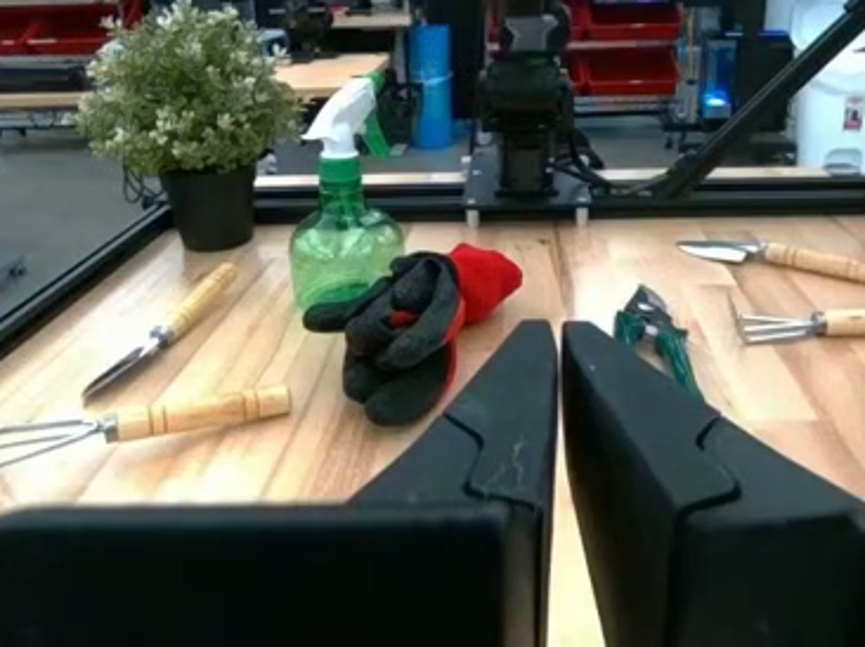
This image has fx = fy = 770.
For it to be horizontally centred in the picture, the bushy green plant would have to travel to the right.
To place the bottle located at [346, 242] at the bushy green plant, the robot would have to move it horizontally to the left in the image.
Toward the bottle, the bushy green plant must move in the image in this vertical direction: down.
